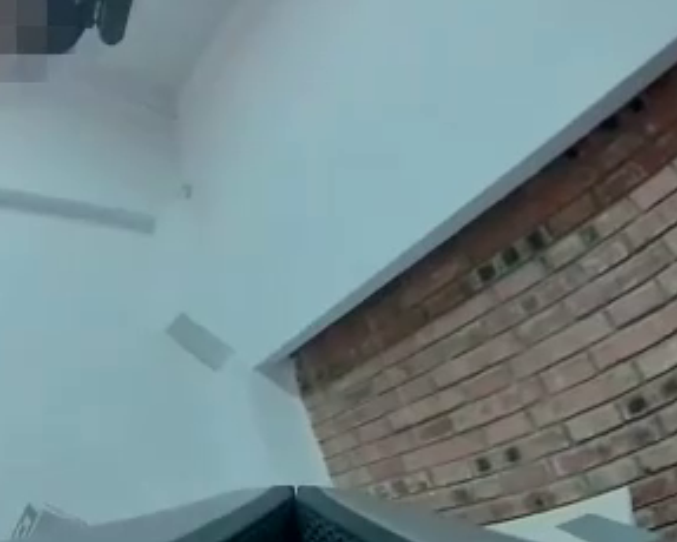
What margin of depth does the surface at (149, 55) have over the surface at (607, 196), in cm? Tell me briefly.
100 centimetres farther.
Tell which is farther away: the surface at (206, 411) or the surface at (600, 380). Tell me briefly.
The surface at (206, 411) is further.
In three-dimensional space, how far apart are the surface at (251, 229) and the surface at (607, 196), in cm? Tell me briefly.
That's roughly 102 centimetres.
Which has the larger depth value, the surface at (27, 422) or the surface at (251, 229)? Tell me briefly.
The surface at (251, 229) sits farther back.
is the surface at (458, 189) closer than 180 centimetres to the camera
yes
